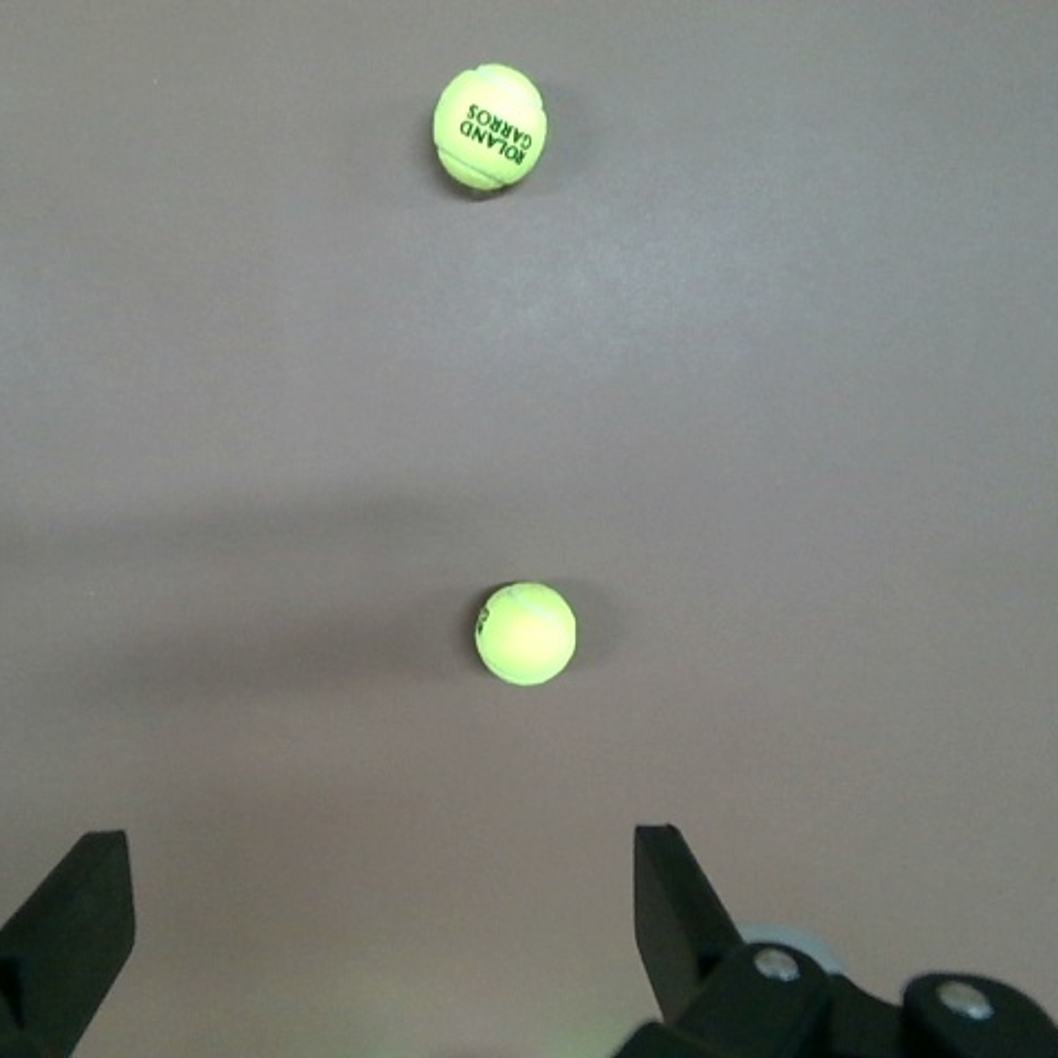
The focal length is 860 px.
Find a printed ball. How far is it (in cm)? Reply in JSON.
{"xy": [490, 126], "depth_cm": 49.8}
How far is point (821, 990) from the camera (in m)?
0.099
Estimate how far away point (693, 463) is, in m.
0.582
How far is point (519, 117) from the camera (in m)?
0.499
